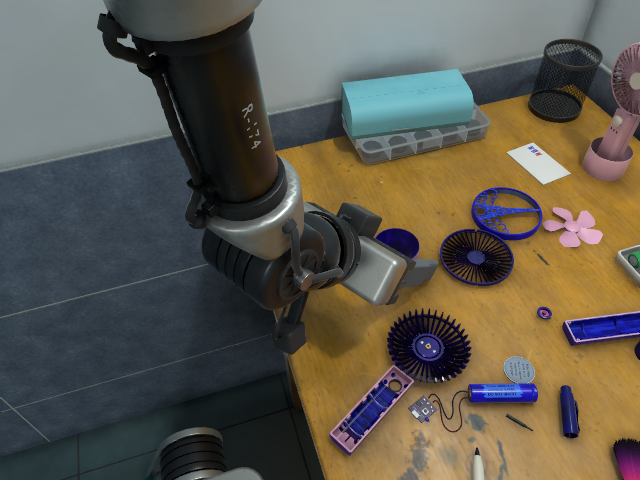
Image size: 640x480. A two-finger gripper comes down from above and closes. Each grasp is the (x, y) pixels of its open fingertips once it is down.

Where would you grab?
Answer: [[547, 409], [589, 416]]

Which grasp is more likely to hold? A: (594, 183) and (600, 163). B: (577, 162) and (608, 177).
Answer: A

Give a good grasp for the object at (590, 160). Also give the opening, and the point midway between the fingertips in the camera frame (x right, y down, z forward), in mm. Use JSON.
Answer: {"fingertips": [[577, 155], [611, 185]], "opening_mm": 70, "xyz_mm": [386, -99, 743]}

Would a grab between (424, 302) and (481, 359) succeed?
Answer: No

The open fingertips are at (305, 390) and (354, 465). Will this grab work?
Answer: No

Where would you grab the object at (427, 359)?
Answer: [[374, 339], [433, 399]]

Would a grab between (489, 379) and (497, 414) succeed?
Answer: Yes

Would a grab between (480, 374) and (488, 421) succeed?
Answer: Yes

